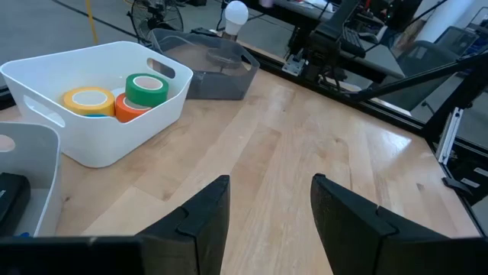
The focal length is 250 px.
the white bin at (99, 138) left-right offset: left by 167 millimetres
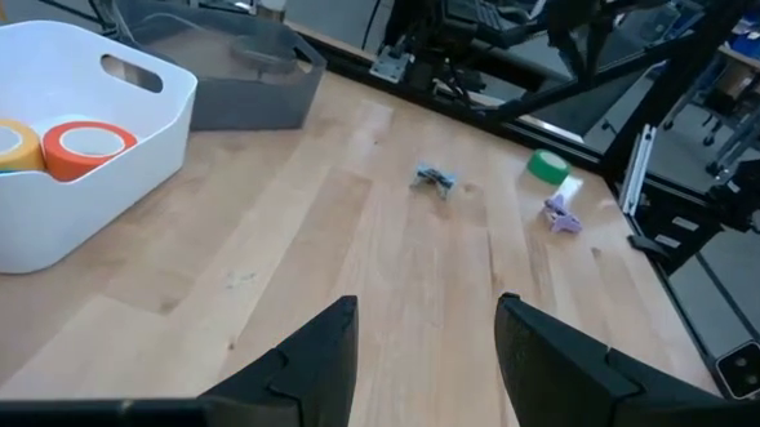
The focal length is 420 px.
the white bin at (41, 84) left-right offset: left by 300 millimetres
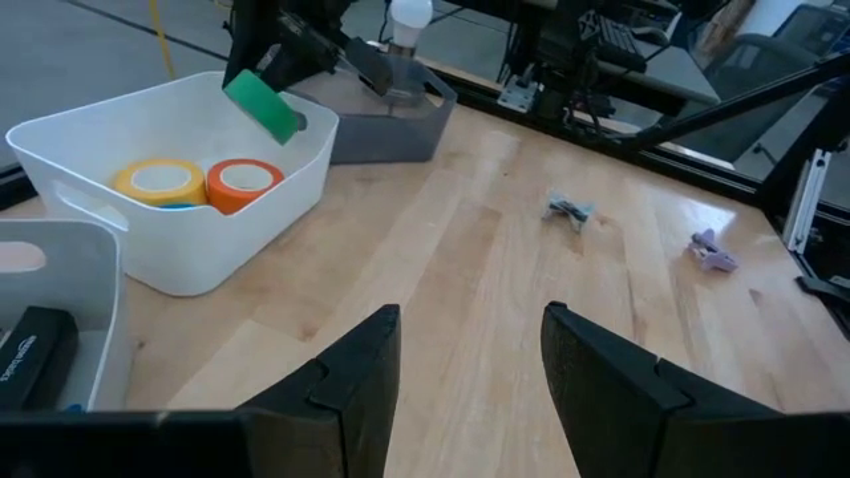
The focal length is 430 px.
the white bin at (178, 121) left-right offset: left by 231 millimetres
